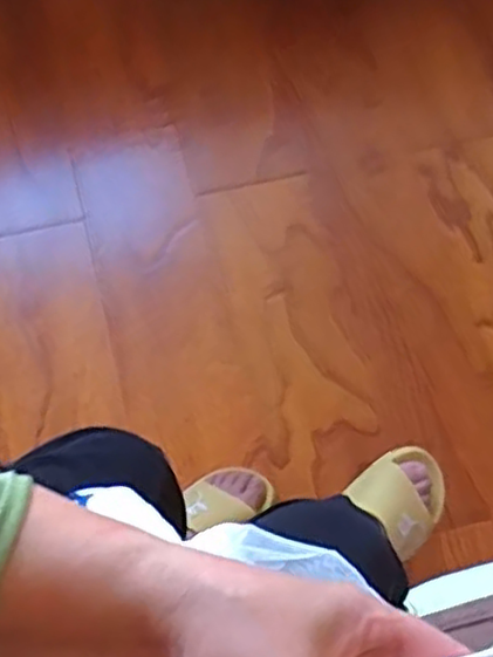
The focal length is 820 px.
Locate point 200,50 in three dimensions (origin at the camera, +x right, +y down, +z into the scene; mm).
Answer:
(-71, -442, 1409)

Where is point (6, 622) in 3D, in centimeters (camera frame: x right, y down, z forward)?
(-7.2, 8.8, 24.2)

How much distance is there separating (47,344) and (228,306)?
0.845ft

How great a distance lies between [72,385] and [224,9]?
0.69 metres

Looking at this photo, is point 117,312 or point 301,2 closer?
point 117,312

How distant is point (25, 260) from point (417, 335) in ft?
1.88

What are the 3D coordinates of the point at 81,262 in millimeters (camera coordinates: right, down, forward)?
(-237, -90, 1229)

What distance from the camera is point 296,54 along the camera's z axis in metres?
1.41

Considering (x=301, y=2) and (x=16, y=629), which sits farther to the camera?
(x=301, y=2)

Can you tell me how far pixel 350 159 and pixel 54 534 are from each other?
112.6cm

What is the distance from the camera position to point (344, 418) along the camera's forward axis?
1081 mm

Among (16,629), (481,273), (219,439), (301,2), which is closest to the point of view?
(16,629)

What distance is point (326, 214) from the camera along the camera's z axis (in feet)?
4.08

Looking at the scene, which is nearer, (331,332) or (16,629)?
(16,629)

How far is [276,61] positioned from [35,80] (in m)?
0.38

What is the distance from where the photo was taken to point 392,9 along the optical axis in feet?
4.74

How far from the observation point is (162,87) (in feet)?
4.51

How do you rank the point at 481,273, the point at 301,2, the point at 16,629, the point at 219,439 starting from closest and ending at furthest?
the point at 16,629 → the point at 219,439 → the point at 481,273 → the point at 301,2

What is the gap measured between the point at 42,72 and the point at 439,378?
2.600ft

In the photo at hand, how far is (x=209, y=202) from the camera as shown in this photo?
1260 millimetres

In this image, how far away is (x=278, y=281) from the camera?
1.19 metres

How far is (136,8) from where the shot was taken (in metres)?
1.44

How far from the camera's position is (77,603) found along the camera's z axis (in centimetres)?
23.8
